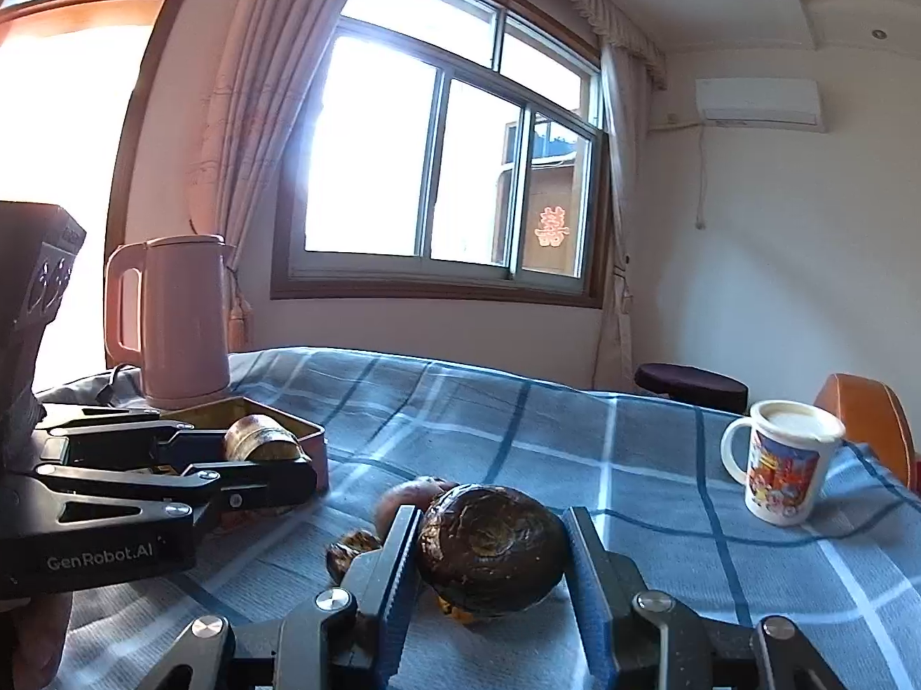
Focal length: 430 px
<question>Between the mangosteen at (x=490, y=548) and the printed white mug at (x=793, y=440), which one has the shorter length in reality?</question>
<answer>The mangosteen</answer>
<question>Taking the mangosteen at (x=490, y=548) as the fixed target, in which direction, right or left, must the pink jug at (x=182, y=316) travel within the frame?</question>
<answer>Right</answer>
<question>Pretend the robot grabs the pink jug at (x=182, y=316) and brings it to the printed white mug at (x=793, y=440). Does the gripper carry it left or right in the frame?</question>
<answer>Right</answer>
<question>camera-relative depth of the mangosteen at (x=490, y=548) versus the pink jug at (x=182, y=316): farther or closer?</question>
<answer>Closer</answer>
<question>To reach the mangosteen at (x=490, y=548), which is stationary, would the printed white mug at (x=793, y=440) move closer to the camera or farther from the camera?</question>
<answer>Closer</answer>
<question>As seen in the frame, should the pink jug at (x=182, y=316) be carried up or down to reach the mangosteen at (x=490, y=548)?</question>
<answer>Down</answer>
